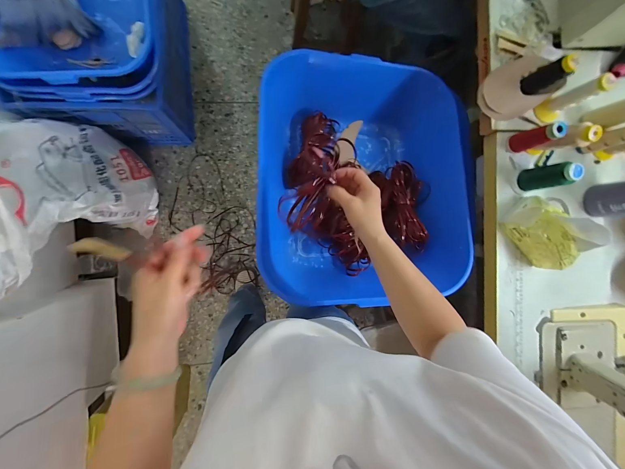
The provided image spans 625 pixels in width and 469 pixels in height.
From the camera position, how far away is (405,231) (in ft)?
2.399

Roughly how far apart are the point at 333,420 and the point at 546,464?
0.143m

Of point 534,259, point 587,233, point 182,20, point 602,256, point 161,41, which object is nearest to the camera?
point 587,233

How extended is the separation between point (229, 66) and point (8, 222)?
3.469 feet

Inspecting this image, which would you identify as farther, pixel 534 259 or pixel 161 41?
pixel 161 41

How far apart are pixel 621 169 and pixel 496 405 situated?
0.850 m

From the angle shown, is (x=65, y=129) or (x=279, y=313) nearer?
(x=65, y=129)

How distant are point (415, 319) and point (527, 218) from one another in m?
0.407

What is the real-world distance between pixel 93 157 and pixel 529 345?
147.3 centimetres

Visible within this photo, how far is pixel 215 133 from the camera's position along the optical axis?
129.7 centimetres

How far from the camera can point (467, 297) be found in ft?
4.018

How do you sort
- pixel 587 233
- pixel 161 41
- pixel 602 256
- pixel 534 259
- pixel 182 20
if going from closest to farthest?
pixel 587 233 < pixel 534 259 < pixel 602 256 < pixel 161 41 < pixel 182 20

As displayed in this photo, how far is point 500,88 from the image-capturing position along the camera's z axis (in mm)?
601

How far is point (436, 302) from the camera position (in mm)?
419

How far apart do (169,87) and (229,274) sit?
82.8 cm

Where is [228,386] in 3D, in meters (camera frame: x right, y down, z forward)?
(-0.096, 0.173, 0.308)

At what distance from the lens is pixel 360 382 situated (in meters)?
0.254

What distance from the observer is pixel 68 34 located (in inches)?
33.11

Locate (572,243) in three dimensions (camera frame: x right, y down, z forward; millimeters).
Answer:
(539, 19, 560)

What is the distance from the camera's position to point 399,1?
0.791 meters

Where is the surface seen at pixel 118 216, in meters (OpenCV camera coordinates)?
(-0.728, -0.066, 1.017)

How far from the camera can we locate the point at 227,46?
126.4 cm

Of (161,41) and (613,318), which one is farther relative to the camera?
(161,41)
